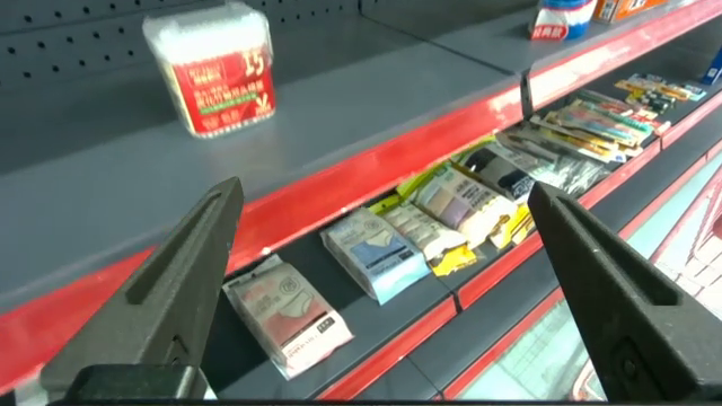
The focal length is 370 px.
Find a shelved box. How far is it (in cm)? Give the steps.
Pixel: (214, 65)
Edges: (165, 80), (272, 59)
Apparent size = √((272 - 165)² + (80 - 59)²) = 109 px
Physical size ≈ 8.9 cm
Depth = focal length · physical size / apparent size = 370 · 8.9 / 109 = 30.2 cm
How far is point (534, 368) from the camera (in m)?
1.122
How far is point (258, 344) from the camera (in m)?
0.659
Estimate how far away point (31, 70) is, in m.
0.415
